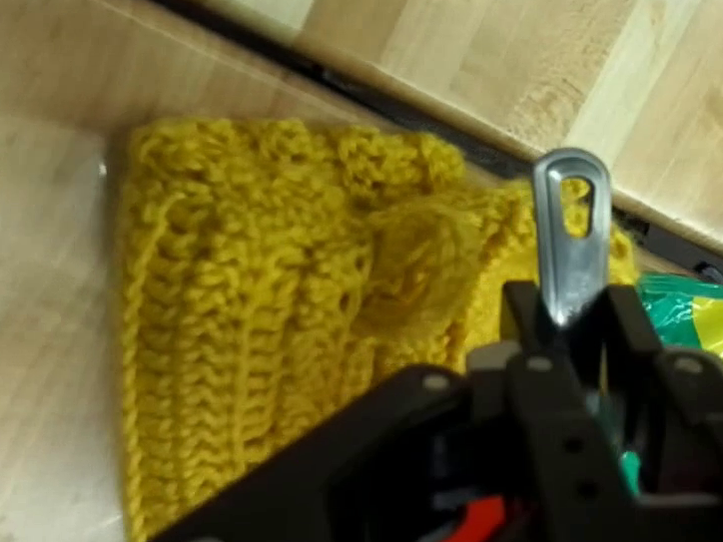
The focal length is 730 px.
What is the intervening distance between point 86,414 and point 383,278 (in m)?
0.111

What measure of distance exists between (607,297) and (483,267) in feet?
0.165

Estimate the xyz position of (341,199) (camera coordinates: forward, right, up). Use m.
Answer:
(0.190, -0.005, 0.019)

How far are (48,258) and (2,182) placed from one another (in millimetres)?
24

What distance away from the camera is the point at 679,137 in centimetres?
27.5

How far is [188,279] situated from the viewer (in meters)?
0.179

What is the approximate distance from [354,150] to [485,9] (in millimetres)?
66

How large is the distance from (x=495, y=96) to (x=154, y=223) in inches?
4.72

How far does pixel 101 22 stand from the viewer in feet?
0.634

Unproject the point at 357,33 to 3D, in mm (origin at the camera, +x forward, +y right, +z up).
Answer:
(215, -1, 70)

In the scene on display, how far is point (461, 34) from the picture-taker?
0.742 feet

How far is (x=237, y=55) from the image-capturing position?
0.684 ft

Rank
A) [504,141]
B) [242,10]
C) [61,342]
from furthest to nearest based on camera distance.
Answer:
[504,141]
[61,342]
[242,10]

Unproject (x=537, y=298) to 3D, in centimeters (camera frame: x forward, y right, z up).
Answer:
(15.5, 3.8, -0.6)

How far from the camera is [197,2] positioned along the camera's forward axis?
200 mm

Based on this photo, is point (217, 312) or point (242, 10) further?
point (242, 10)

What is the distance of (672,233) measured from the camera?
0.298 metres

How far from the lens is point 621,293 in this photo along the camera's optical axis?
155 mm

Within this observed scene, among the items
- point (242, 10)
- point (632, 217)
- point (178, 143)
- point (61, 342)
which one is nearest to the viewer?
point (178, 143)

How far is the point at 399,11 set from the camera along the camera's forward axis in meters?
0.217

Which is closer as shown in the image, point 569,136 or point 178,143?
point 178,143

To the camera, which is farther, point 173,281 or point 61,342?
point 61,342

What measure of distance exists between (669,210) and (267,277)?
0.614 ft
